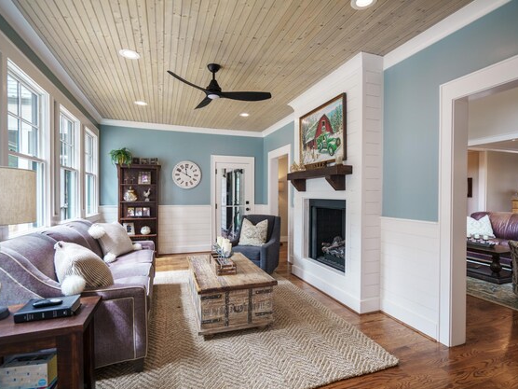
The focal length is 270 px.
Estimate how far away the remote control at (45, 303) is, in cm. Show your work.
Edge pixels: (32, 305), (62, 300)
Actual size across the line of sight ≈ 16.7 cm
Apparent size = √((62 - 32)² + (305 - 300)²) = 30 px
Depth = focal length × actual size / apparent size = 270 × 16.7 / 30 = 150.3 cm
